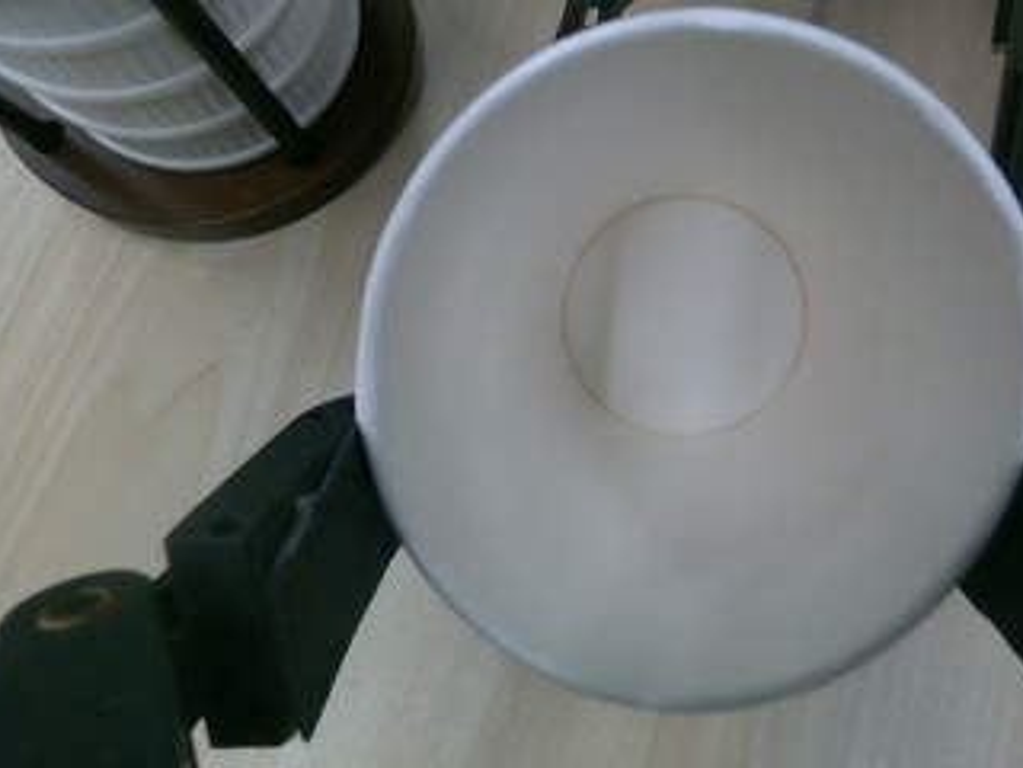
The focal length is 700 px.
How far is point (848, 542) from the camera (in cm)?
8.8
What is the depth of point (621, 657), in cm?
8.1
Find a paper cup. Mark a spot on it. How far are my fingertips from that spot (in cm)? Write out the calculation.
Where the fingertips would meet: at (654, 430), depth ≈ 11.4 cm
Paper cup: at (701, 356), depth ≈ 11.2 cm
Ahead = object depth - fingertip depth = 11.2 - 11.4 = -0.2 cm
Right of the fingertips ≈ 0.8 cm
Down from the fingertips ≈ -1.2 cm
Total distance = sqrt(ahead^2 + right^2 + down^2) = sqrt((-0.2)^2 + 0.8^2 + (-1.2)^2) = 1.5 cm
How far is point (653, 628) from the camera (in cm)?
8.5
